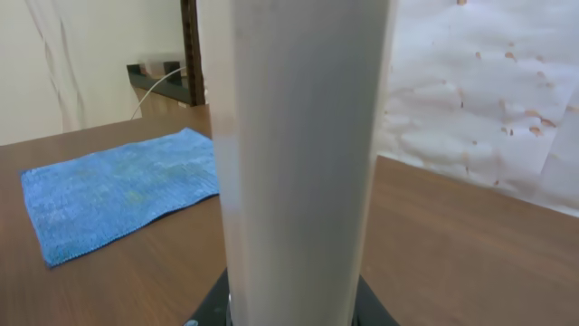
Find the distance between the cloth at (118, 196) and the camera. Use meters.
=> 0.427 m
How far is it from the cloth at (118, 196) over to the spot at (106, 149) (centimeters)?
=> 21.1 cm
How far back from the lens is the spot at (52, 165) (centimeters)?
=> 52.6 cm
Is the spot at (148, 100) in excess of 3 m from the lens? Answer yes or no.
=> no
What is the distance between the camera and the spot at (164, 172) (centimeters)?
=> 49.4 cm
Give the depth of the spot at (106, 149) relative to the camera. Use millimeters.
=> 586 mm
